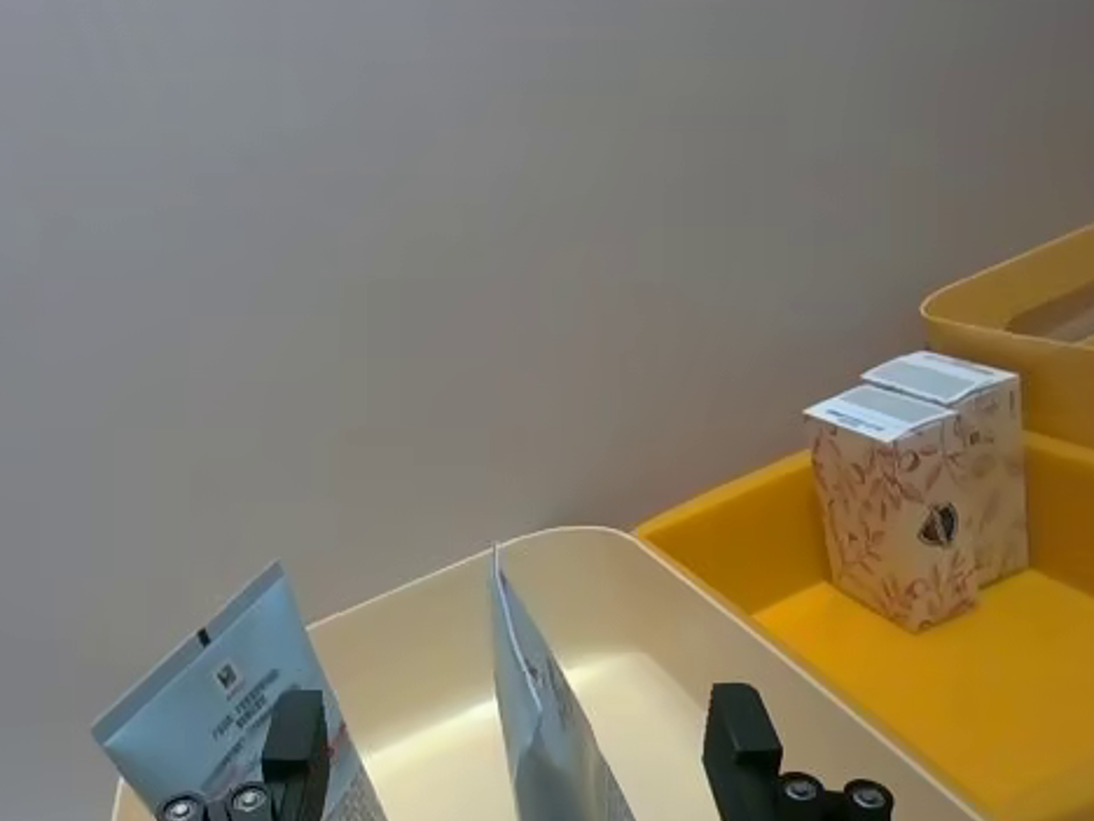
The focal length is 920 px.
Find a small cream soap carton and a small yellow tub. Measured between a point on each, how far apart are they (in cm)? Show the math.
Small cream soap carton: at (887, 447), depth ≈ 37.8 cm
Small yellow tub: at (1074, 705), depth ≈ 35.6 cm
Offset across the image ≈ 12.1 cm
Depth offset = 37.8 - 35.6 = 2.2 cm
Total distance = √(offset across the image² + depth offset²) = √(12.1² + 2.2²) = 12.3 cm
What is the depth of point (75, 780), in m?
0.449
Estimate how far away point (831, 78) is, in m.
0.420
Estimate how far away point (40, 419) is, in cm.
38.8
